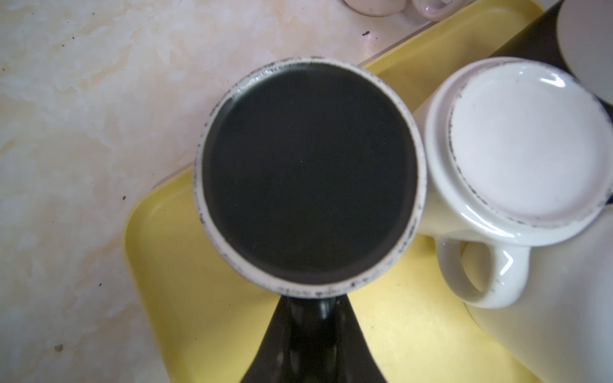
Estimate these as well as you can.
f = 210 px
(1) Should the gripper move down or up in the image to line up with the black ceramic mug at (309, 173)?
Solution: up
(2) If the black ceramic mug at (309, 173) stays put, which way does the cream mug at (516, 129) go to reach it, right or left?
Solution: left
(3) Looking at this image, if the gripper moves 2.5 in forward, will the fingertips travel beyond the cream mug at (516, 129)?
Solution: yes
